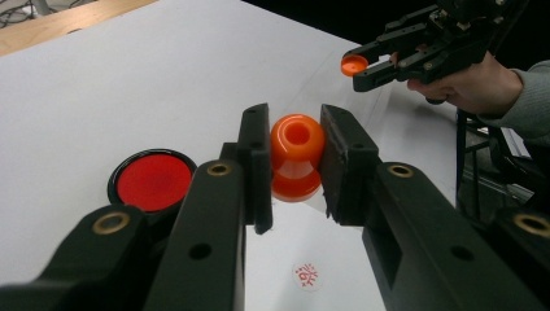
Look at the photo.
What's the straight distance from the small orange stamp @ <296, 156> over to the spot at pixel <52, 25>? I need it in cm. Format: JSON
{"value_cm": 48.1}

What's the straight distance from the spot at pixel <75, 130> over to the spot at pixel <529, 158>? I need it in cm. Format: JSON
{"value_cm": 96.9}

What's the straight distance from the spot at pixel <426, 261> over to the spot at pixel <354, 157>? I need it in cm. Format: JSON
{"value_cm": 3.5}

What's the straight distance from the spot at pixel <228, 139> over to the spot at pixel <62, 14>? I need it in cm. Format: JSON
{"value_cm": 36.6}

Which one is deeper in the image, the small orange stamp @ <296, 156> or the spot at pixel <75, 130>? Format: JSON
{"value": "spot at pixel <75, 130>"}

Quick one: the spot at pixel <529, 158> nearer the lens than the spot at pixel <52, 25>? Format: JSON
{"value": false}

What's the depth to the spot at pixel <62, 14>? I need it in cm. Format: JSON
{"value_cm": 42.2}

Which is closer to where the photo was taken from, the spot at pixel <354, 157> or the spot at pixel <426, 261>? Format: JSON
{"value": "spot at pixel <426, 261>"}

